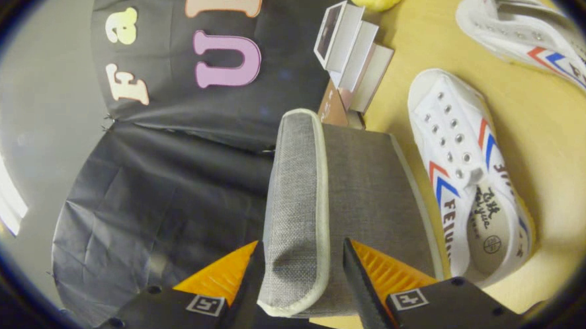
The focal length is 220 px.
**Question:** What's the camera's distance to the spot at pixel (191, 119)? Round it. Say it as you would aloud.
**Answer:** One hundred fourteen centimetres.

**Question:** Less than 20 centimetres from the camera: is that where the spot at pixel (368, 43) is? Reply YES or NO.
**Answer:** NO.

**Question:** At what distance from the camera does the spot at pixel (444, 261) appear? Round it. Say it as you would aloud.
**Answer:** Sixteen centimetres.

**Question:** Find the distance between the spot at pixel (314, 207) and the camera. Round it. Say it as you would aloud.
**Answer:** Sixteen centimetres.

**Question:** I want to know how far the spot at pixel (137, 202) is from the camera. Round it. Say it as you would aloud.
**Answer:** Eighty-four centimetres.

